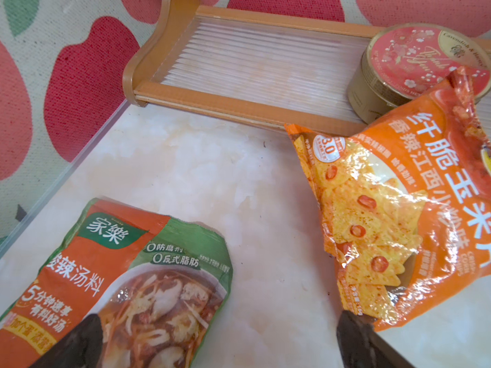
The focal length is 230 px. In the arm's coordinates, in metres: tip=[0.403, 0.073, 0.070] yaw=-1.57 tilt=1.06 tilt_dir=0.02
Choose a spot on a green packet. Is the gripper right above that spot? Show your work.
Green packet: at (138, 267)
Going straight down, the gripper lands at: (219, 334)
Gap right in the image: about -0.052 m
Gap up in the image: about 0.034 m
Image right, in the arm's axes = (cos(yaw), sin(yaw)) = (cos(-1.57), sin(-1.57)) = (0.001, -1.000)
Image up, in the arm's axes = (-sin(yaw), cos(yaw)) = (1.000, 0.001)
Move = gap right * image right + gap up * image up = -0.052 * (0.001, -1.000) + 0.034 * (1.000, 0.001) = (0.034, 0.052) m
New position = tip + move = (0.403, 0.073) + (0.034, 0.052) = (0.437, 0.125) m
Length of the move = sqrt(0.034^2 + 0.052^2) = 0.062 m
Lined up (within 0.02 m)? 0.062 >= 0.02, so no
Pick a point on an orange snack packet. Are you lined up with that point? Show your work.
Orange snack packet: at (424, 228)
Going straight down, the gripper lands at: (219, 334)
Gap right in the image: about 0.115 m
Gap up in the image: about 0.044 m
Image right, in the arm's axes = (cos(yaw), sin(yaw)) = (cos(-1.57), sin(-1.57)) = (0.001, -1.000)
Image up, in the arm's axes = (-sin(yaw), cos(yaw)) = (1.000, 0.001)
Move = gap right * image right + gap up * image up = 0.115 * (0.001, -1.000) + 0.044 * (1.000, 0.001) = (0.044, -0.115) m
New position = tip + move = (0.403, 0.073) + (0.044, -0.115) = (0.447, -0.042) m
Length of the move = sqrt(0.044^2 + (-0.115)^2) = 0.123 m
Lined up (within 0.02 m)? 0.123 >= 0.02, so no
